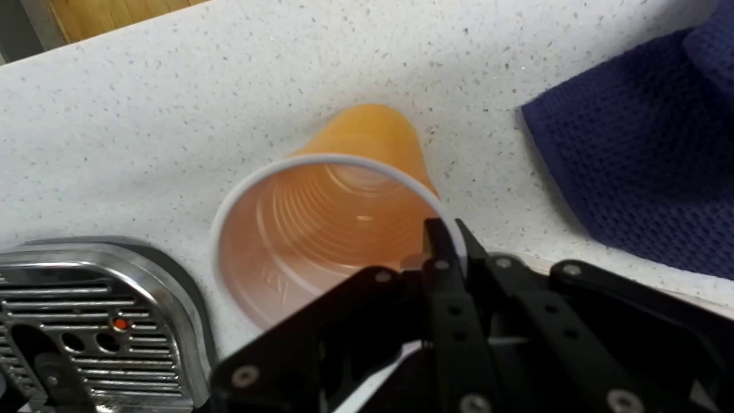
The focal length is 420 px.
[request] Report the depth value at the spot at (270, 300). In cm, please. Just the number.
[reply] 18.1
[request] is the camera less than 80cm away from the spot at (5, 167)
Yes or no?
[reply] Yes
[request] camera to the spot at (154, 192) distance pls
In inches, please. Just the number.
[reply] 11.8
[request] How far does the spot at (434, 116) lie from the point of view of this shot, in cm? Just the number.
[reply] 24.1
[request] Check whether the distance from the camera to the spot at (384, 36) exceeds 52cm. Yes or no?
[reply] No
